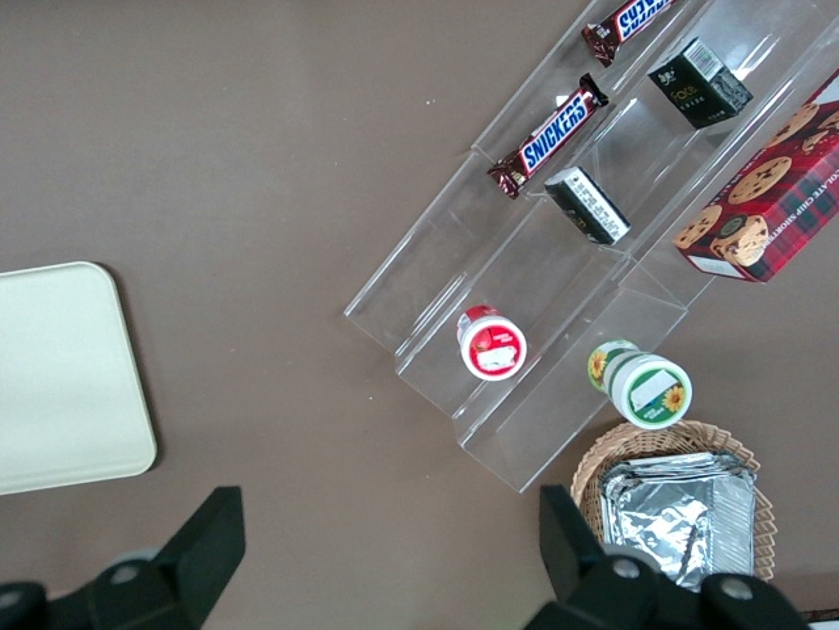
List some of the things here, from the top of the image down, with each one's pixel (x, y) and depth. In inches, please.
- chocolate bar: [517, 168]; 20.0 in
- chocolate bar: [578, 196]; 16.8 in
- clear acrylic tiered shelf: [472, 244]; 23.5 in
- white red round container: [492, 347]; 15.8 in
- white green cylindrical container: [649, 390]; 14.9 in
- round wicker basket: [627, 441]; 24.9 in

